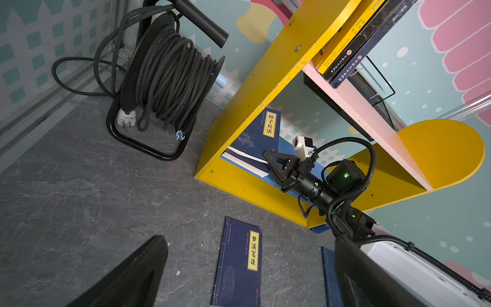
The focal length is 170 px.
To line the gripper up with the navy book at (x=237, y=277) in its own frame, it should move 3 centimetres left and 38 centimetres down.
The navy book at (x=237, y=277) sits 43 centimetres from the gripper's fingertips.
